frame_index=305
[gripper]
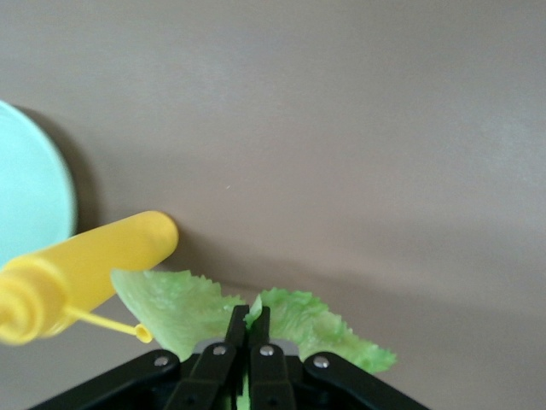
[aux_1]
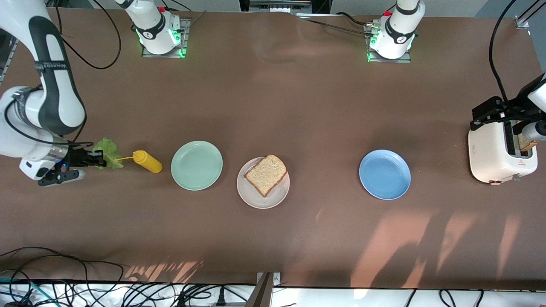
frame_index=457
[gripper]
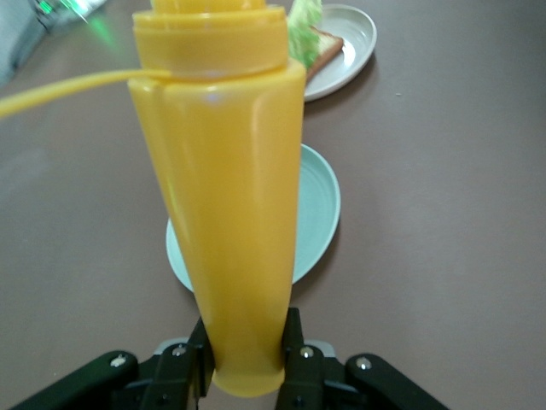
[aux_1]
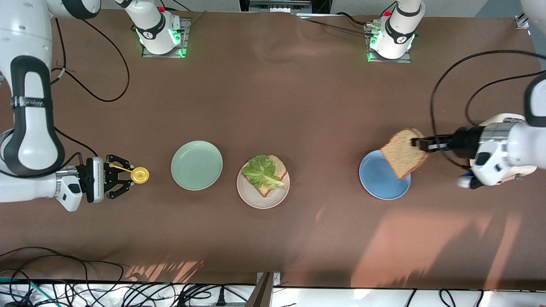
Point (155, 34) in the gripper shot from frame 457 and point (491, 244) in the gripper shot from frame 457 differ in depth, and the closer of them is point (155, 34) in the gripper shot from frame 457.
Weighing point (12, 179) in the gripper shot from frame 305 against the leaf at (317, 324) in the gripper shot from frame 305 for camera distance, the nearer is the leaf at (317, 324) in the gripper shot from frame 305.
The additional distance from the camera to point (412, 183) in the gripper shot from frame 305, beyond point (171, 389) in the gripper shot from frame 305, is 162 mm.
